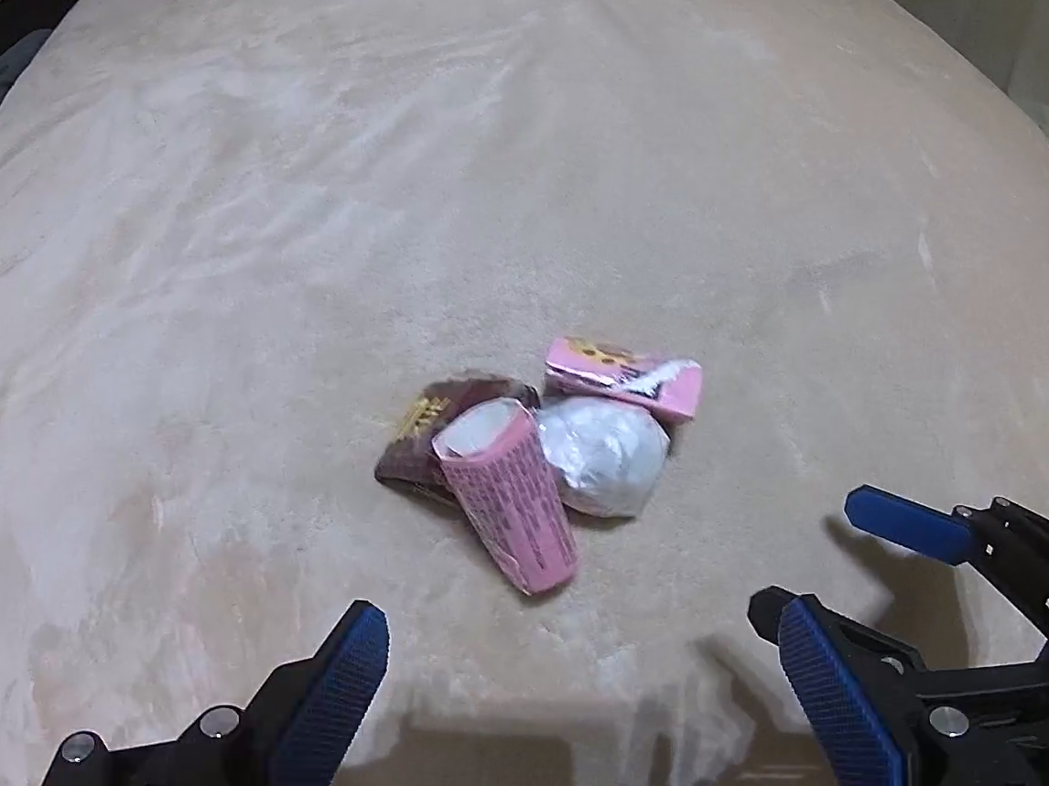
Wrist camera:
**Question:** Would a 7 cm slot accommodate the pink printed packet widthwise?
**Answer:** yes

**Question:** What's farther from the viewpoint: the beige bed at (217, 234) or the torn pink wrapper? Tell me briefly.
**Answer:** The beige bed sits farther back.

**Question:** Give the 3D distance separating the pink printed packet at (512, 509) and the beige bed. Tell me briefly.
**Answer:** Close to 25.8 cm.

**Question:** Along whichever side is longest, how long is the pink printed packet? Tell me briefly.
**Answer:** It comes to about 7.1 cm.

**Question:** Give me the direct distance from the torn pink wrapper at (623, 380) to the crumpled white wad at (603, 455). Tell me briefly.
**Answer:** About 3.6 cm.

